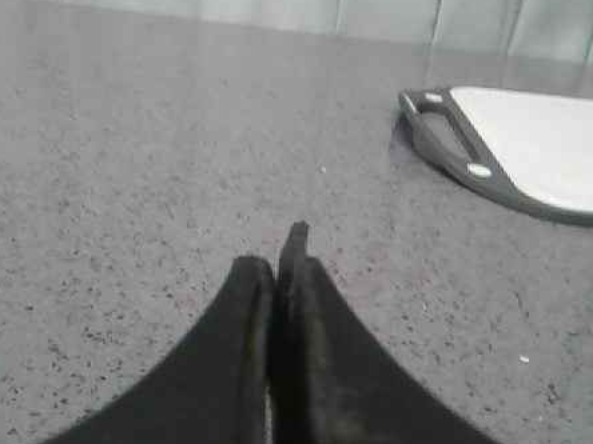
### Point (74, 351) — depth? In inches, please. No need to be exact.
Roughly 10 in from the viewpoint.

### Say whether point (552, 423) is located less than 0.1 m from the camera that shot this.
no

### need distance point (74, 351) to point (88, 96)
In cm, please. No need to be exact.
They're about 29 cm apart.

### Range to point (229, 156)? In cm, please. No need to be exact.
It's about 42 cm away.

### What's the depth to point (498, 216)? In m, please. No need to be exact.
0.39 m from the camera.

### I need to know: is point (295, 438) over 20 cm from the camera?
no

